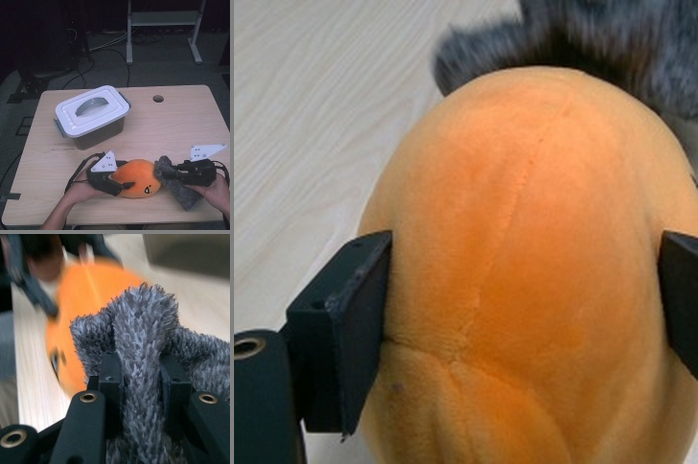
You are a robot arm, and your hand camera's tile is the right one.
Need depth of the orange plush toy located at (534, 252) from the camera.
78 mm.
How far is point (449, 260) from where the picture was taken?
82 mm.
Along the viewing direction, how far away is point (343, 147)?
278 mm.
